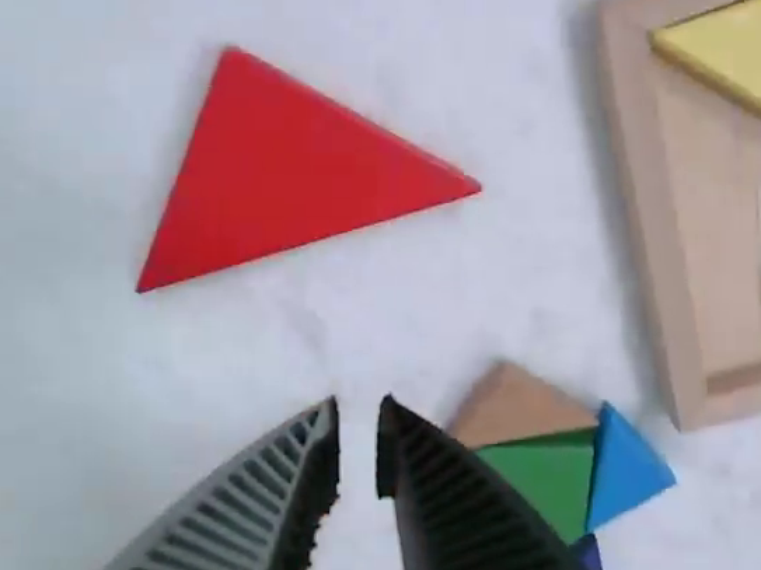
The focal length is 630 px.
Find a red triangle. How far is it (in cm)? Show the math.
Position in the image: (282, 178)
Edges: (254, 56), (310, 242)
Apparent size = √((310 − 254)² + (242 − 56)²) = 194 px
Physical size ≈ 4.8 cm
Depth = focal length × physical size ÷ apparent size = 630 × 4.8 ÷ 194 = 15.6 cm
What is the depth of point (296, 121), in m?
0.158
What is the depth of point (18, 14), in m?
0.143
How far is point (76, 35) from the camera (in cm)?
14.6
